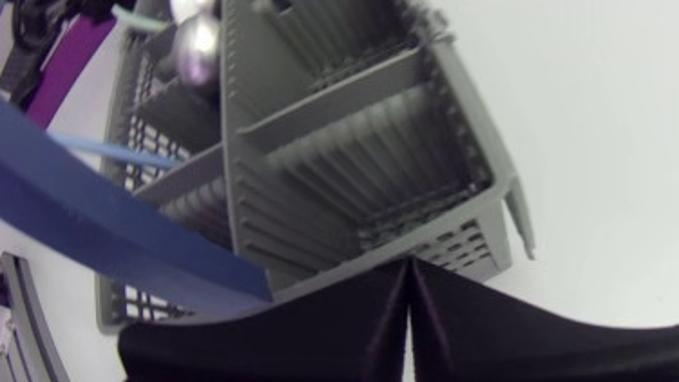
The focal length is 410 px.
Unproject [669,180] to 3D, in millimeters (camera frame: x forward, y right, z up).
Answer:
(162, 167, 2)

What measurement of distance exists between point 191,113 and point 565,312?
8.67 inches

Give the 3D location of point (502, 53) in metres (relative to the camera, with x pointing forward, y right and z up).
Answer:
(0.232, 0.100, 0.086)

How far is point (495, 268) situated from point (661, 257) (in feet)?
0.285

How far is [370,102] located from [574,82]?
134 millimetres

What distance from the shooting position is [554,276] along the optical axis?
17.7cm

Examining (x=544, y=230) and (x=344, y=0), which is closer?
(x=544, y=230)

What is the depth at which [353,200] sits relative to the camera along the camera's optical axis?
0.202 metres

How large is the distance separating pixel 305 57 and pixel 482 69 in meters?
0.115

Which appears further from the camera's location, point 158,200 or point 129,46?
point 129,46

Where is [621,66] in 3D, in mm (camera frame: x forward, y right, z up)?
(194, 165, 73)

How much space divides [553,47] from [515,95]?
0.043 meters

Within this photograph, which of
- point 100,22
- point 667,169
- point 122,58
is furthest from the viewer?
point 100,22

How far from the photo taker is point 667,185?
162 millimetres

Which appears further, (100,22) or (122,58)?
(100,22)

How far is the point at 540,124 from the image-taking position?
206 millimetres

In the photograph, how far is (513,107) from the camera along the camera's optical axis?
0.216 meters

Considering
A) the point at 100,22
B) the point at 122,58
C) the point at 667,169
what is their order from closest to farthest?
the point at 667,169, the point at 122,58, the point at 100,22

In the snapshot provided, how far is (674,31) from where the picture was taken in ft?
0.599

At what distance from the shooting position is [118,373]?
0.279 meters

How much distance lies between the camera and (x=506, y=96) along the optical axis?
221mm

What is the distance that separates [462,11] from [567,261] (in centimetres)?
18.2

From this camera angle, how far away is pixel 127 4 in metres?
0.247
